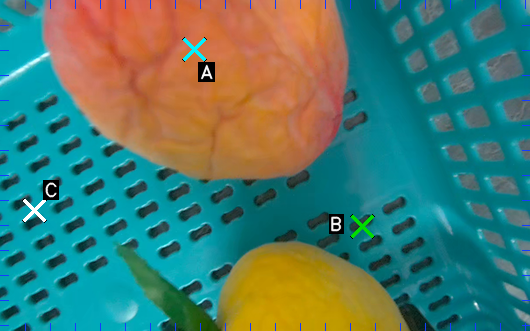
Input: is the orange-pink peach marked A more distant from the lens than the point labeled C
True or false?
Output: false
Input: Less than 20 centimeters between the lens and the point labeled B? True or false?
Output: true
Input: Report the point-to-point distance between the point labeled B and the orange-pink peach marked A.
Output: 9.4 centimeters
